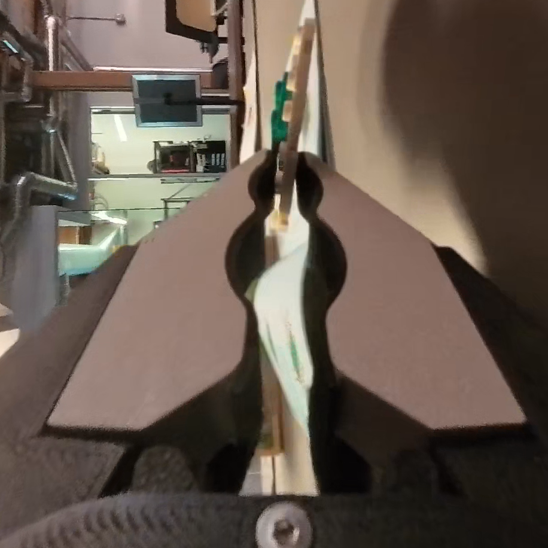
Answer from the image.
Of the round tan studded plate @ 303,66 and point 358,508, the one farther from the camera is the round tan studded plate @ 303,66.
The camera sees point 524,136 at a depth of 8.2 cm.
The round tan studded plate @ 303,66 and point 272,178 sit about 2.9 cm from each other.
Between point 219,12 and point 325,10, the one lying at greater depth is point 219,12.
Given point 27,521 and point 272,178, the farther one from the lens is point 272,178.
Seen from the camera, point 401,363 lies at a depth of 7.5 cm.
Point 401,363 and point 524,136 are 4.6 cm apart.
